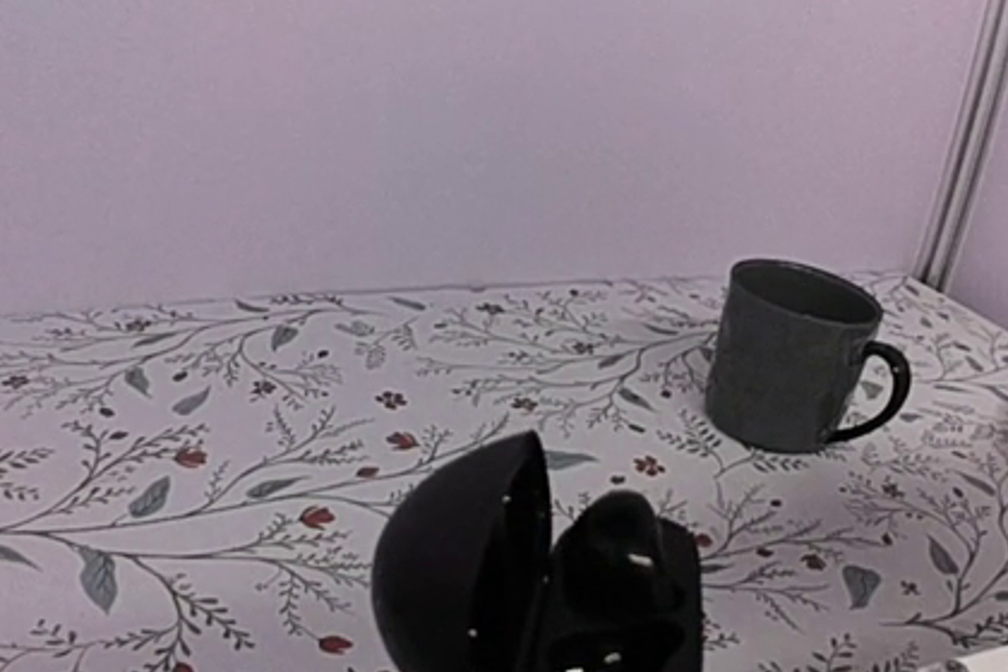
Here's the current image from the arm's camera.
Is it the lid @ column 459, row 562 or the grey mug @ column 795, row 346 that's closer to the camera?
The lid
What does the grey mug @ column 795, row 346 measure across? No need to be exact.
About 0.11 metres
